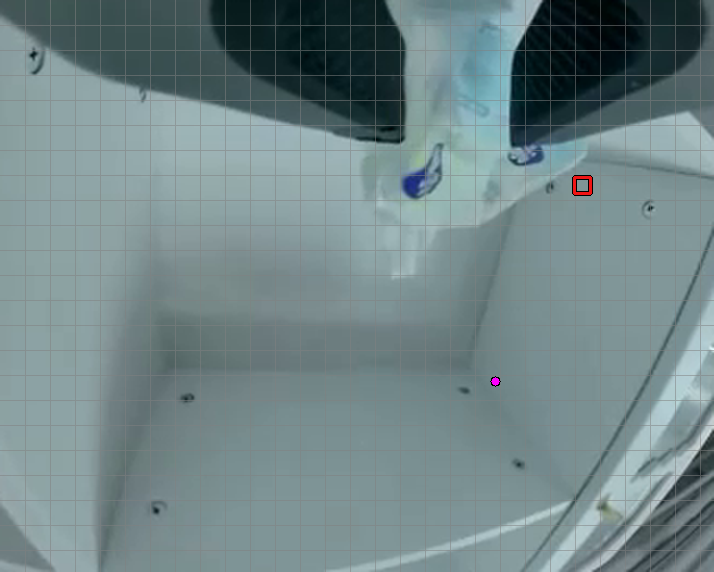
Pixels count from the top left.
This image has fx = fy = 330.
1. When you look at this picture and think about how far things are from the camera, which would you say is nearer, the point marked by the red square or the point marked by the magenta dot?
Pretty sure it's the point marked by the red square.
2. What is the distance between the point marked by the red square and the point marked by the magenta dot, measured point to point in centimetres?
They're about 25.2 cm apart.
